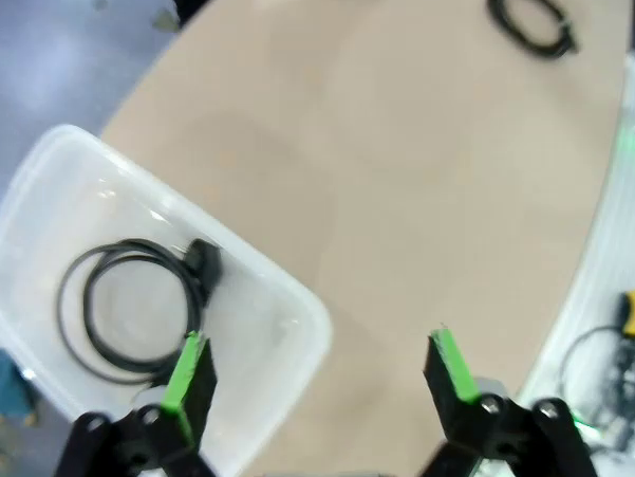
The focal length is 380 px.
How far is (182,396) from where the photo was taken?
104 millimetres

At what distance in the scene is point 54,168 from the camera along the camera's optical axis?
31.0 cm

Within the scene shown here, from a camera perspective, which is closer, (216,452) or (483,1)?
(216,452)

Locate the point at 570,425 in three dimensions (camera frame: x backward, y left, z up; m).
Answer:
(-0.081, -0.070, -0.052)

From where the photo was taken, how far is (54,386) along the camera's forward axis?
26.4 centimetres

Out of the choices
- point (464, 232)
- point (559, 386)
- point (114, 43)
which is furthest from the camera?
point (114, 43)

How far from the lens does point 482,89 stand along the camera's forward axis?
443mm

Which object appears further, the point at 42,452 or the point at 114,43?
the point at 114,43

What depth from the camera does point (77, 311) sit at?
0.370m

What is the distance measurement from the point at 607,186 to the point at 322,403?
66.4 cm

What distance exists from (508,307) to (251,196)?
31.9 cm

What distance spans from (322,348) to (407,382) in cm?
15.5

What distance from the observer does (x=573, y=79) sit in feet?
1.500

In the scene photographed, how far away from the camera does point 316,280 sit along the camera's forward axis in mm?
399

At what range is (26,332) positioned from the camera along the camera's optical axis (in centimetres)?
29.6

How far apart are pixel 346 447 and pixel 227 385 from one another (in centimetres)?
14.5

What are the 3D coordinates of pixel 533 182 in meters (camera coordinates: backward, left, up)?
(-0.428, -0.272, 0.071)

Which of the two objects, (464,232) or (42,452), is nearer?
(464,232)

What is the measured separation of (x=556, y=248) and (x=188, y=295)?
0.429 meters

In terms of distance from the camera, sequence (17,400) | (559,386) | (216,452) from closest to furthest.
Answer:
(216,452), (559,386), (17,400)

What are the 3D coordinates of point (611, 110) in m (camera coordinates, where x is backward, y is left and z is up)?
(-0.455, -0.465, 0.204)

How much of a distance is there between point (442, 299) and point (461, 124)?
213 mm

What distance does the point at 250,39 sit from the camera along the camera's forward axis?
43.8 centimetres
